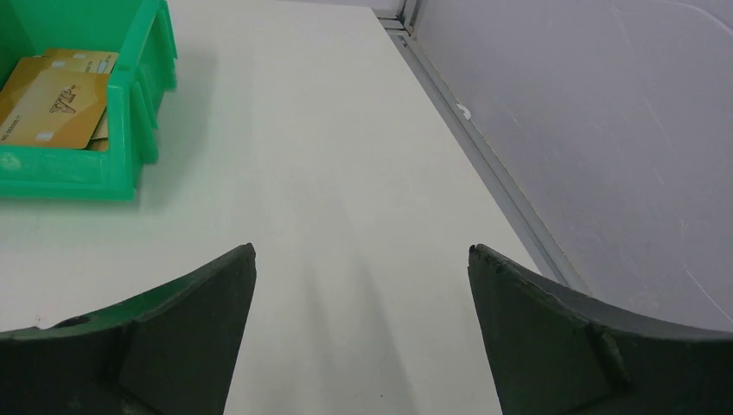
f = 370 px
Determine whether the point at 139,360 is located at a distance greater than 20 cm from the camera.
no

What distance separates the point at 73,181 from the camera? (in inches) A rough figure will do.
9 in

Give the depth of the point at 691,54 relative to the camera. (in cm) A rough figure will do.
25 cm

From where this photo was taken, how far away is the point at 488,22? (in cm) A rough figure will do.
42 cm

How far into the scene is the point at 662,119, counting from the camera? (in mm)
272 mm

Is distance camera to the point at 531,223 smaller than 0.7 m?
yes

